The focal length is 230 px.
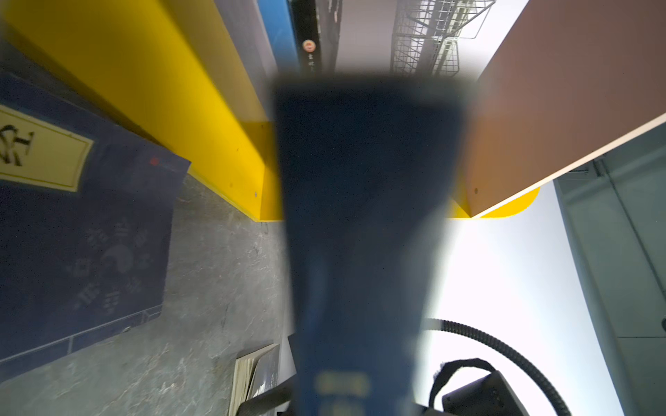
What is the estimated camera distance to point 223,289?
32.3cm

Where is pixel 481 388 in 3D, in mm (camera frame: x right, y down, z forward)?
(125, 149, 203)

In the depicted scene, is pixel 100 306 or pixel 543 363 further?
pixel 543 363

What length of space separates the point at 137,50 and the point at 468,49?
0.54 meters

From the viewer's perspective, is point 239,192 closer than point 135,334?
No

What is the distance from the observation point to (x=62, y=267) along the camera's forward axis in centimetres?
13.1

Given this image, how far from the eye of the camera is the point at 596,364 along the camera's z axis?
2.213 feet

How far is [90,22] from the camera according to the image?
5.72 inches

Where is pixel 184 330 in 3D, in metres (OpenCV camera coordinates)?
(-0.159, 0.122, 0.243)

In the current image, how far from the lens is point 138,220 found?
178 mm

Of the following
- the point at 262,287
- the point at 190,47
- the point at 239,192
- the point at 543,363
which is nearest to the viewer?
the point at 190,47

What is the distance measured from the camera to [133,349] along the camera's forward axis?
18.4 cm

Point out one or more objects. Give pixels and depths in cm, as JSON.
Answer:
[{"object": "trigram-marked navy book", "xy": [90, 234], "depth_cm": 14.5}]

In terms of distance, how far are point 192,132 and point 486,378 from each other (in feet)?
1.17

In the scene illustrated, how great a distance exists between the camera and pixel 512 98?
0.31 m

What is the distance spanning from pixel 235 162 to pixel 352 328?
306 mm

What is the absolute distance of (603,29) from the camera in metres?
0.20

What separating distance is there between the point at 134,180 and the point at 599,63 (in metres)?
0.39
